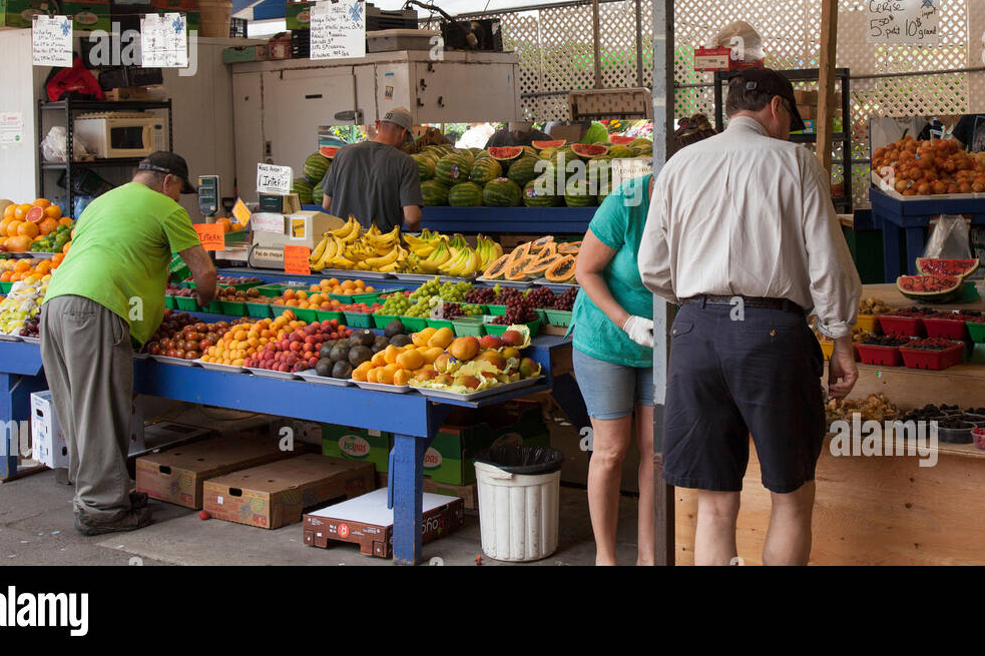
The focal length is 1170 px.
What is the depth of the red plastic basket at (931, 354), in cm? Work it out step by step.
Edges: (900, 355), (964, 351)
Actual size ≈ 23.0 cm
Size in pixels = √((964 − 900)² + (355 − 351)²) = 64 px
Distance from the camera = focal length × actual size / size in pixels = 1170 × 23.0 / 64 = 420.5 cm
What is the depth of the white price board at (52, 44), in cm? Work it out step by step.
Edges: (52, 15), (52, 67)
Actual size ≈ 32.4 cm
Size in pixels = 67 − 15 = 52 px
Distance from the camera = focal length × actual size / size in pixels = 1170 × 32.4 / 52 = 729.0 cm
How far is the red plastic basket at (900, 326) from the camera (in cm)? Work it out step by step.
Edges: (879, 324), (923, 327)
Actual size ≈ 16.9 cm
Size in pixels = √((923 − 879)² + (327 − 324)²) = 44 px
Distance from the camera = focal length × actual size / size in pixels = 1170 × 16.9 / 44 = 449.4 cm
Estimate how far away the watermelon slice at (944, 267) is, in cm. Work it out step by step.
Edges: (916, 266), (978, 267)
Actual size ≈ 27.3 cm
Size in pixels = √((978 − 916)² + (267 − 266)²) = 62 px
Distance from the camera = focal length × actual size / size in pixels = 1170 × 27.3 / 62 = 515.2 cm
